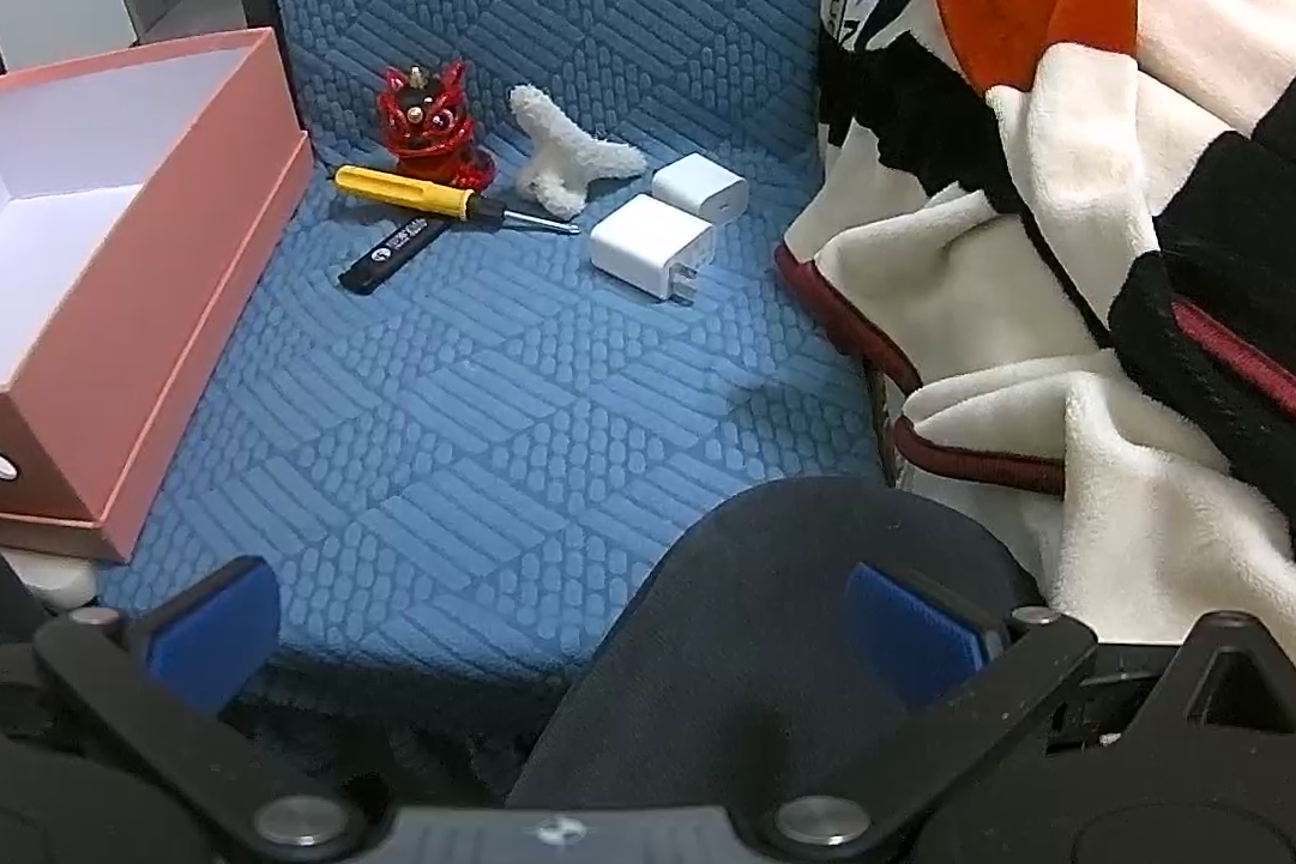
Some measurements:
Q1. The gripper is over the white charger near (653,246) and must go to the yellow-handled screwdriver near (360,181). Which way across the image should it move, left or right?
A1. left

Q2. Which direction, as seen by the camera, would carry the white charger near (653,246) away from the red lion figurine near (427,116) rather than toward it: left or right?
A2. right

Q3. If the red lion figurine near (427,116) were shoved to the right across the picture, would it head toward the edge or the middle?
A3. the middle

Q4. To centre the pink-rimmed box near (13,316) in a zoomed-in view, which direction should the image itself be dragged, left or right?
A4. right

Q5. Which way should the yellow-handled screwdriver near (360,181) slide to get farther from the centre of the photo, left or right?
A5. left

